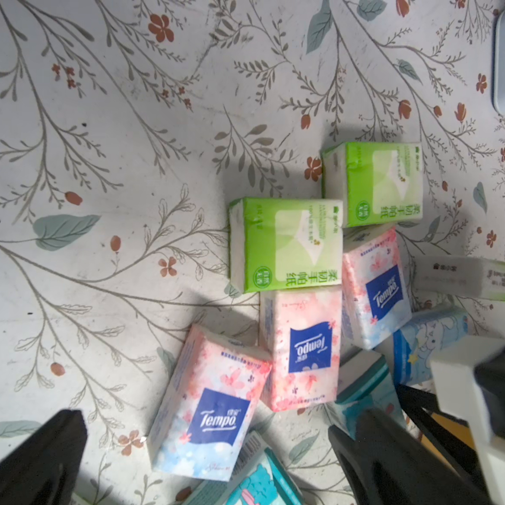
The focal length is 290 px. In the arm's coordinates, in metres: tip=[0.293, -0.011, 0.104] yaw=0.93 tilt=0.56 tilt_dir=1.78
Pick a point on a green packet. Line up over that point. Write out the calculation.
Green packet: at (373, 173)
Spot straight below the gripper: (158, 338)
Error right in the picture ≈ 0.138 m
Error up in the picture ≈ 0.099 m
Picture right, in the arm's axes = (cos(yaw), sin(yaw)) = (cos(0.93), sin(0.93)) = (0.598, 0.802)
Picture up, in the arm's axes = (-sin(yaw), cos(yaw)) = (-0.802, 0.598)
Move = error right × picture right + error up × picture up = 0.138 × (0.598, 0.802) + 0.099 × (-0.802, 0.598) = (0.003, 0.170) m
Target = tip + move = (0.293, -0.011) + (0.003, 0.170) = (0.296, 0.159) m
Length of the move = √(0.003² + 0.170²) = 0.170 m
Lined up before moving (within 0.02 m)? 0.170 ≥ 0.02, so no
